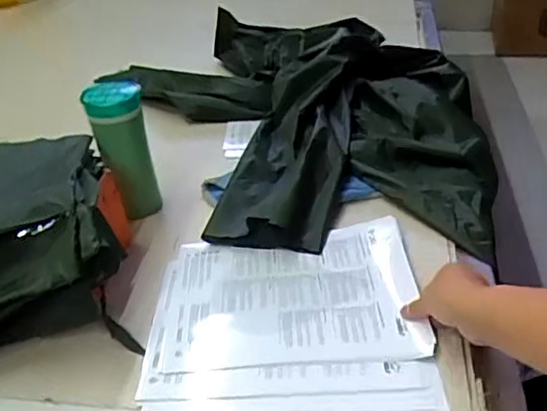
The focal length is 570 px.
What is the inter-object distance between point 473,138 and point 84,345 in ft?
2.23

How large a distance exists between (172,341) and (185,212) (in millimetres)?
405

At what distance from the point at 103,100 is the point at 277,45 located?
0.47 meters

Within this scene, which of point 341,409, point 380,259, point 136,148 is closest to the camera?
point 341,409

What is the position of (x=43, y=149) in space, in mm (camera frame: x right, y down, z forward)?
(-317, -77, 786)

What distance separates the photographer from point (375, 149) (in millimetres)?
877

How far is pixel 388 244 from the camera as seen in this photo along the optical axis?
0.71 meters

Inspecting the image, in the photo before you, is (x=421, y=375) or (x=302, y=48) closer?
(x=421, y=375)

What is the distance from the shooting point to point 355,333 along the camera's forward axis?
624mm

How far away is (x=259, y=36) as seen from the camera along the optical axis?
1.15 metres

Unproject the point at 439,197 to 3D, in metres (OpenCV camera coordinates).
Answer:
(0.236, -0.011, 0.812)

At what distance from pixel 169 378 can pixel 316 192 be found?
1.151ft

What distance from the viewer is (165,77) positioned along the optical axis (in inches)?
44.87

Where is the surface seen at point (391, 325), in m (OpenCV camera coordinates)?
(0.131, 0.132, 0.630)

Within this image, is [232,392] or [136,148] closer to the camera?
[232,392]

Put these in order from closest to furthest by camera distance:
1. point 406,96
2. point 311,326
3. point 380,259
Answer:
point 311,326, point 380,259, point 406,96

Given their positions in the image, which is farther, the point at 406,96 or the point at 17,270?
the point at 406,96

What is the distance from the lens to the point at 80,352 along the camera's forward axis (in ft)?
2.06

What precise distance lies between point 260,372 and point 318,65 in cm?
61.2

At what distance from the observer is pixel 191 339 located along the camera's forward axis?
626 millimetres

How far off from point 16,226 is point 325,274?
1.156 feet

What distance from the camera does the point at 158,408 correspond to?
56.3 centimetres

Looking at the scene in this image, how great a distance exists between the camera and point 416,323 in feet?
2.03
